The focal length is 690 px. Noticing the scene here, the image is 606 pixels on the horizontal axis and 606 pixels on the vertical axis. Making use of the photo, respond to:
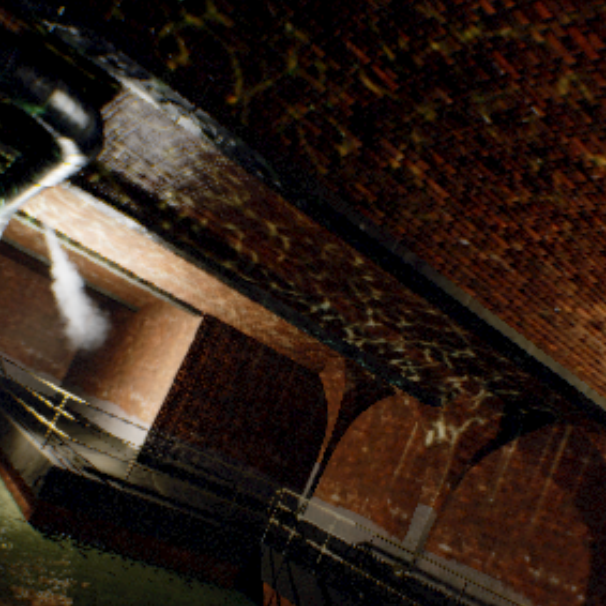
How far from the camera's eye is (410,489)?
15600 mm

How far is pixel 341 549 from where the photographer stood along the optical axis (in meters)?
16.2

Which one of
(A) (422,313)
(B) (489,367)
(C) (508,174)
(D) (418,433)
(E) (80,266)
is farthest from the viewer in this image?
(E) (80,266)

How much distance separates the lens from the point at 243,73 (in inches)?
238

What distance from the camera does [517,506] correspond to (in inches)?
514

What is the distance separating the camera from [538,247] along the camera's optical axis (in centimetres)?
684

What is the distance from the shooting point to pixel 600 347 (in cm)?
825

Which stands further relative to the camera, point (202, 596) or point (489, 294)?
point (202, 596)

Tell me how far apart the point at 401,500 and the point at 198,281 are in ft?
22.6

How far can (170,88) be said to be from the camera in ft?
20.6

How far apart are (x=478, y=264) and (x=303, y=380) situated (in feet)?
37.5

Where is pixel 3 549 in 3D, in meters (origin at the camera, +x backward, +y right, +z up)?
(-13.24, -5.95, -4.94)

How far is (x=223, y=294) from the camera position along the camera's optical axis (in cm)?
1572

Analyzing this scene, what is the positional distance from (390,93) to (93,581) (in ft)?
38.4

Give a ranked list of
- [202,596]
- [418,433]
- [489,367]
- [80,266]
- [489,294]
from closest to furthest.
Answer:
[489,294] < [489,367] < [202,596] < [418,433] < [80,266]

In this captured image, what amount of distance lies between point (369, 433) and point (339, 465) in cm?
126

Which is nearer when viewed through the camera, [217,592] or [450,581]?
[450,581]

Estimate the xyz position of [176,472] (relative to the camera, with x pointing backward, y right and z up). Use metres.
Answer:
(-16.52, -3.09, -4.22)

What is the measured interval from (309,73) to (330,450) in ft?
46.4

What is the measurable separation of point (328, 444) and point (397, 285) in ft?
32.0

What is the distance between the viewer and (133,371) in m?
19.2

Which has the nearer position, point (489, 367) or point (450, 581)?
point (489, 367)

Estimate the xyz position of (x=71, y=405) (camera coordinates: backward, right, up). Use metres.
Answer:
(-22.54, -7.60, -3.49)
